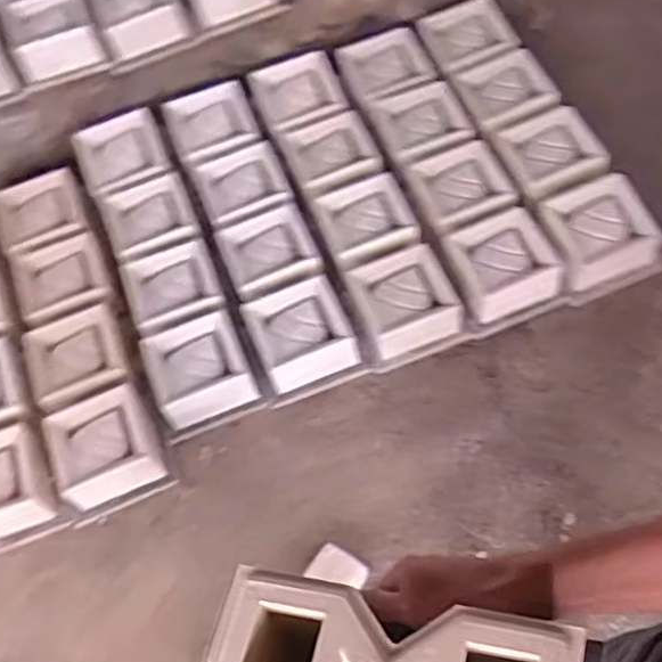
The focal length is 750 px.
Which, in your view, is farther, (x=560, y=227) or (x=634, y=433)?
(x=560, y=227)

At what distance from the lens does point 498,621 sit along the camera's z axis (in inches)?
15.28

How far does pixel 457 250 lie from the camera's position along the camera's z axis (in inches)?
73.33

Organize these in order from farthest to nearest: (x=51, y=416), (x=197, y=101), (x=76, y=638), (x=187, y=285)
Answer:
(x=197, y=101), (x=187, y=285), (x=51, y=416), (x=76, y=638)

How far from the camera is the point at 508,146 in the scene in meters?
2.033

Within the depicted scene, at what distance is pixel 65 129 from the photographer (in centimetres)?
218.0

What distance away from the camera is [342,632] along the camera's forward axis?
0.399 metres

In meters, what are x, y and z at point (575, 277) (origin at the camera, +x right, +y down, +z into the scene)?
(0.602, -0.120, 1.842)

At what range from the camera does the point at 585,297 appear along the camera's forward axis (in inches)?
72.67

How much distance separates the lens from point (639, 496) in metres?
1.573

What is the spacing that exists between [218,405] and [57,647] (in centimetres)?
61.5

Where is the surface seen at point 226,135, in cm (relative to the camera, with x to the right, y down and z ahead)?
(-26.5, -49.6, 211.9)

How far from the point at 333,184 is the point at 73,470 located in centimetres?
94.6

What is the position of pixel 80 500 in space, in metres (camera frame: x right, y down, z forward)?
(-0.532, 0.372, 1.614)

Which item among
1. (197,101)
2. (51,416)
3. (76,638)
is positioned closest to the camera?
(76,638)

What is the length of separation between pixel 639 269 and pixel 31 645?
163.0 centimetres

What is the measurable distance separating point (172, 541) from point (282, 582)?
1.264 m

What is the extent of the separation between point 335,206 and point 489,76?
0.628 metres

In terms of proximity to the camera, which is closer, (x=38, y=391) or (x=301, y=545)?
(x=301, y=545)

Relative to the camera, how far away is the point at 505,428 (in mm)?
1690

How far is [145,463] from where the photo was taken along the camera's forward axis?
1.627m

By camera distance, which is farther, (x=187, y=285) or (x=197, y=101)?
(x=197, y=101)

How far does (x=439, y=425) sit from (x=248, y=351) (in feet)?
1.554
